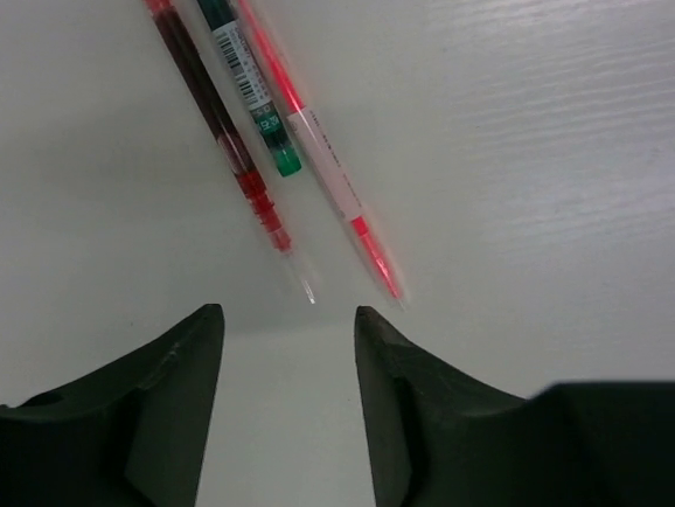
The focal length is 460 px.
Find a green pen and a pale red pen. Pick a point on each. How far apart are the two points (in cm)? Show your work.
Green pen: at (258, 98), depth ~ 17.0 cm
Pale red pen: at (303, 119), depth ~ 17.1 cm
Gap across the image ~ 1.8 cm
Depth gap = 17.1 - 17.0 = 0.1 cm
Distance = sqrt(gap across the image**2 + depth gap**2) = sqrt(1.8**2 + 0.1**2) = 1.8 cm
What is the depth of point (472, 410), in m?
0.064
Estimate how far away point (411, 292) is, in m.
0.207
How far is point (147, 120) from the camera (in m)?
0.184
